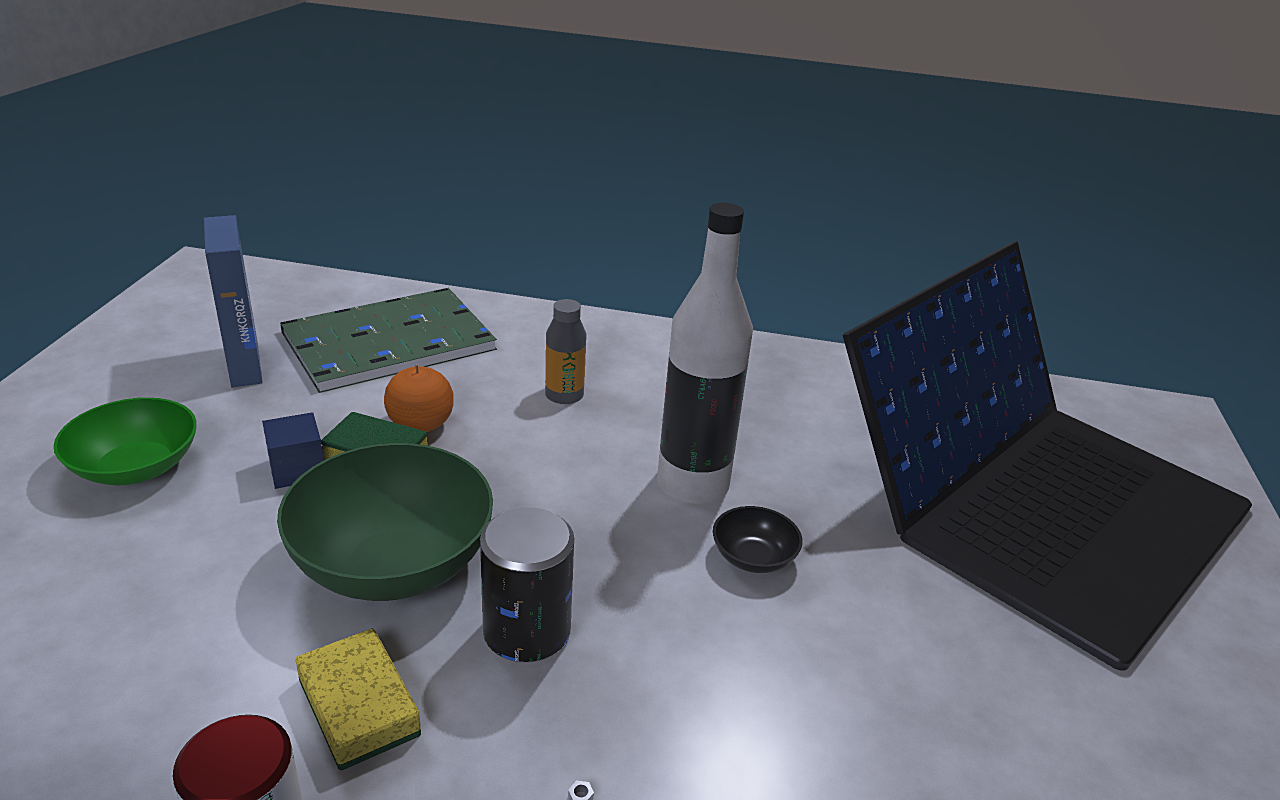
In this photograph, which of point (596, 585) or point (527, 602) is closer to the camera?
point (527, 602)

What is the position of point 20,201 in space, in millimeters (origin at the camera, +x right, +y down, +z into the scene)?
(-1888, -605, 3022)

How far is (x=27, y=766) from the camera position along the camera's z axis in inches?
27.82

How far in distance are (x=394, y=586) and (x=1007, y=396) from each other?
0.693m

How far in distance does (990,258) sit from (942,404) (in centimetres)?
19.2

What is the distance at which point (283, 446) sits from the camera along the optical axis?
3.128 feet

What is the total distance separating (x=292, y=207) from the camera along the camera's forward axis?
3119mm

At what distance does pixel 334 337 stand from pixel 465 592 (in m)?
0.452

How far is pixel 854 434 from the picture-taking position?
1.120 metres

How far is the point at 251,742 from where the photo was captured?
0.594m

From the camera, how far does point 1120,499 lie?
103.1 cm

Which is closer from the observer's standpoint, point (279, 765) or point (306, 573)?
point (279, 765)

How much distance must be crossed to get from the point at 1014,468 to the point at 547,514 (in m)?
0.544

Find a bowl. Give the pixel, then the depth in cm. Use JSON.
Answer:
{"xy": [126, 440], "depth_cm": 101.3}

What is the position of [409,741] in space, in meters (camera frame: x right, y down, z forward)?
(-0.173, 0.257, 0.745)

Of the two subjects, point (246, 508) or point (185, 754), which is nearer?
point (185, 754)

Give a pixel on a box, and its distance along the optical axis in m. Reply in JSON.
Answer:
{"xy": [232, 300], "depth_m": 1.060}

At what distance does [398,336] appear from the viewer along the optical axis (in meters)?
1.202

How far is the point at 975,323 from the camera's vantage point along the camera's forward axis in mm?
1065
